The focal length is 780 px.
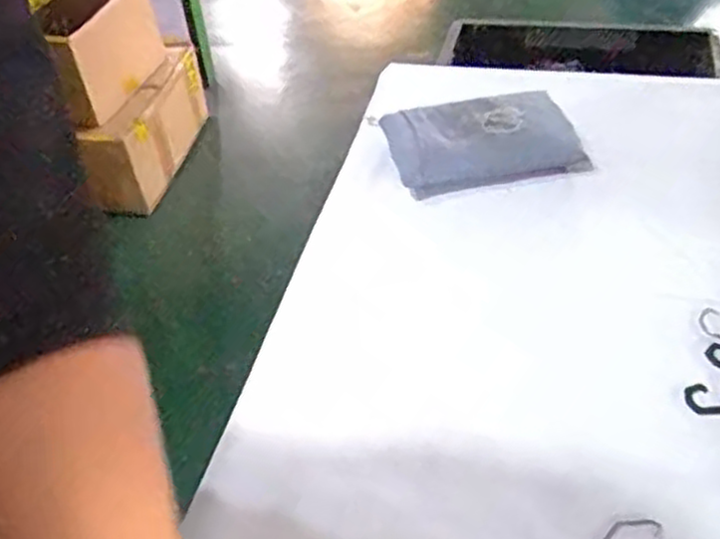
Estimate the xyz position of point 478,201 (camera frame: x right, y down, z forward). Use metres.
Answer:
(0.108, -0.062, 0.723)

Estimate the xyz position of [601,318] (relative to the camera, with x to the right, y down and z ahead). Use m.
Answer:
(0.195, 0.040, 0.635)

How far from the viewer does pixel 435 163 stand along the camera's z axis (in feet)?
2.30

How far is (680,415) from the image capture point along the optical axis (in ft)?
1.69

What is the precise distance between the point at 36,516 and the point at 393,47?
2.14 m

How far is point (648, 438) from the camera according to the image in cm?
50.3

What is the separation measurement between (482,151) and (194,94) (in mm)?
1357

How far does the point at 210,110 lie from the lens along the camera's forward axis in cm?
201.2

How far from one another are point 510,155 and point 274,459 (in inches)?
14.01

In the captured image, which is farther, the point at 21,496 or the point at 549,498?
the point at 549,498

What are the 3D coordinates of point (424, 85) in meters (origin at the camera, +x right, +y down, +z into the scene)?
(0.072, -0.206, 0.890)

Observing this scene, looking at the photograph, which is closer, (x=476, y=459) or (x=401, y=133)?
(x=476, y=459)

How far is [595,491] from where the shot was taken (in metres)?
0.47

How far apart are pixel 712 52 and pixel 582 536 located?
2.507ft

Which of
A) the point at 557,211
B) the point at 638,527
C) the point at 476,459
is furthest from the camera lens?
the point at 557,211

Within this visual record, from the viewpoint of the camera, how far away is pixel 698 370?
1.750 feet

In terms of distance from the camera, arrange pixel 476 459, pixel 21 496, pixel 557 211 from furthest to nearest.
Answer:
pixel 557 211, pixel 476 459, pixel 21 496

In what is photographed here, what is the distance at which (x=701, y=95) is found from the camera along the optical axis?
790 millimetres

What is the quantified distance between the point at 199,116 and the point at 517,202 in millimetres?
1379

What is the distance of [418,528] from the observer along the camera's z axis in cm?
46.1

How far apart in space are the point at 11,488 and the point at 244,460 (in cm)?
28.6

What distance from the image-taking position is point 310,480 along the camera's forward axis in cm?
49.2

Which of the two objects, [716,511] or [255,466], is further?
[255,466]
